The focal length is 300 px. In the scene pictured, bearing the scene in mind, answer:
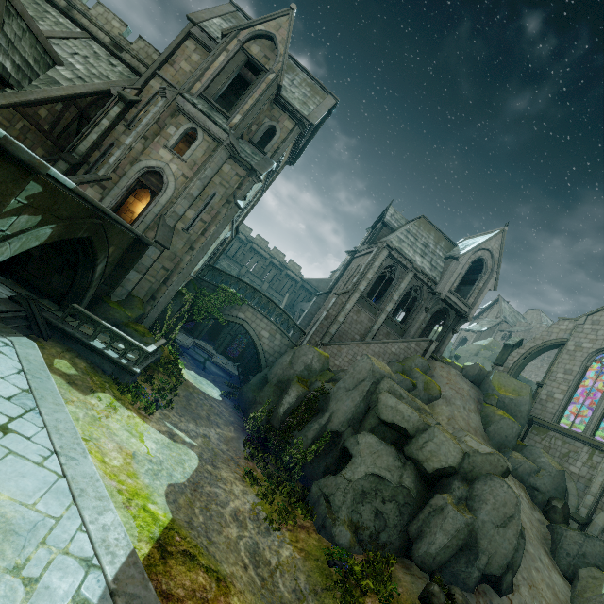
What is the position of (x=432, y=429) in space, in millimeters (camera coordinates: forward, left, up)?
(14305, -6191, -6057)

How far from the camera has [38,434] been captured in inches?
265

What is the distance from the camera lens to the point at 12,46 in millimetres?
13711

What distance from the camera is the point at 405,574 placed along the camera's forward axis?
11633mm

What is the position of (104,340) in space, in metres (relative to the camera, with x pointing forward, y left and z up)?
(13.87, 9.08, -1.76)

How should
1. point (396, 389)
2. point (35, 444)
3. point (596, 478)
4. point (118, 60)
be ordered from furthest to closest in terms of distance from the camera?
1. point (118, 60)
2. point (596, 478)
3. point (396, 389)
4. point (35, 444)

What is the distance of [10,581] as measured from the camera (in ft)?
13.7

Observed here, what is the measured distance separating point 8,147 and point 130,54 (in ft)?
67.1

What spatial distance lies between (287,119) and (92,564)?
2347cm

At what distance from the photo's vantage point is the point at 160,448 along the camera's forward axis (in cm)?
1145

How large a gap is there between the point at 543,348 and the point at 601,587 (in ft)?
59.3

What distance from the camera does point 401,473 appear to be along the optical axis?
45.8 feet

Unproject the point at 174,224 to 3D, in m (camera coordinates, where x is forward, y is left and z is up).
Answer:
(17.56, 7.44, 4.53)

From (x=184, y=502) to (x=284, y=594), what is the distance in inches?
164

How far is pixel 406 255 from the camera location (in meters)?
28.5

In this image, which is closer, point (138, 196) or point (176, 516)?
point (176, 516)

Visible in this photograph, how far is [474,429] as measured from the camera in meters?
20.3

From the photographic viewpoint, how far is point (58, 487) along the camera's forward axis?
19.3 ft

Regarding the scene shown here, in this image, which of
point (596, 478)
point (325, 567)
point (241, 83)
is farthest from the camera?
point (241, 83)

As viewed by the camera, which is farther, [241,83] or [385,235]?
[385,235]

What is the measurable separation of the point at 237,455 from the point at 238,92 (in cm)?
2752

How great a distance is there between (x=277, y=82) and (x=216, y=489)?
22.3m

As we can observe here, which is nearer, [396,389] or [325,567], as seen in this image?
[325,567]
